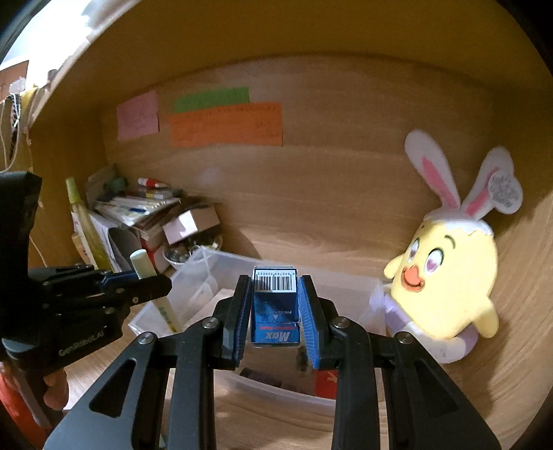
Prompt: Is the blue Max box near (274,307) nearer the camera than the point at (221,249) is? True or false?
Response: true

Prompt: Distance of the point at (432,213) from the lens? Give it in cm. Roughly is fine. Just the number.
Response: 21

Prompt: camera to the point at (268,60) distance pls
Give it in cm. Roughly is fine. Just the number.
Response: 22

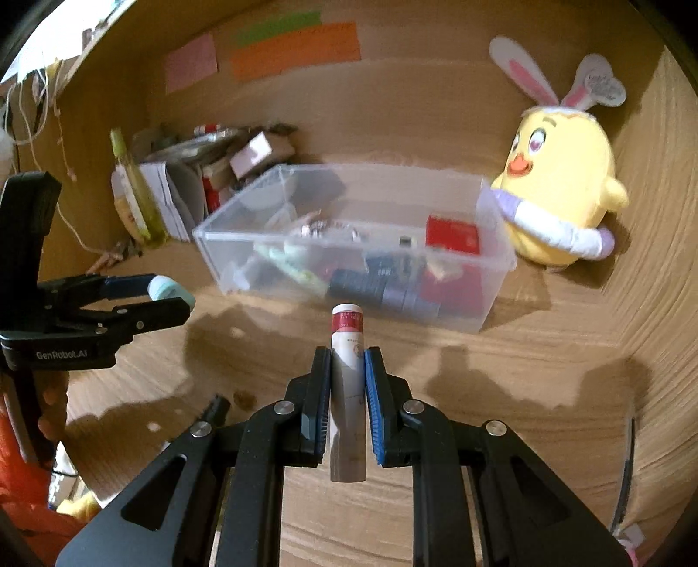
Prompt: Is the point at (541,230) nearer the camera than the dark spray bottle near (216,408) is? True or false?
Response: false

Prompt: Distance of the yellow plush chick near (559,183) from the lens? Give it in cm. Roughly is fine. Just the number.
Response: 17

Prompt: camera to the point at (173,261) distance pls
Give it in cm. Roughly is fine. Just the number.
Response: 33

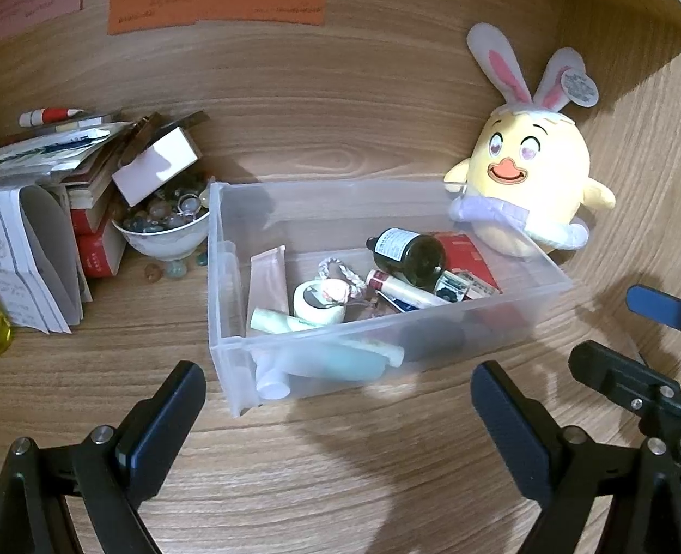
Prompt: Is the desk near (339,491) nearer the camera than the point at (320,156) is? True or false?
Response: true

Prompt: Distance of the point at (227,53) from the lens? Give it in cm. Roughly is fine. Just the number.
Response: 25

Prompt: camera to the point at (64,392) distance pls
Give it in cm. Roughly is fine. Just the number.
Response: 17

